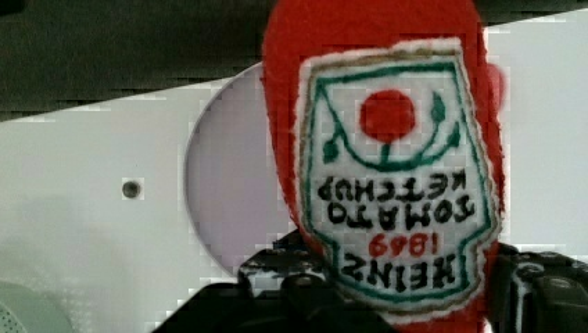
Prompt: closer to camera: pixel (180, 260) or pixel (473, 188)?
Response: pixel (473, 188)

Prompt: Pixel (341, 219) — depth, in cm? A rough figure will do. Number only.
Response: 12

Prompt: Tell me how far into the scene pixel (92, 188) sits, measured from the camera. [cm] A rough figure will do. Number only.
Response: 42

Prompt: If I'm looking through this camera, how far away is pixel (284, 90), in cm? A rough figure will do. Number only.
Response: 12

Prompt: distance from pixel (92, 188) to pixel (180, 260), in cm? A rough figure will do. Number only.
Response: 11

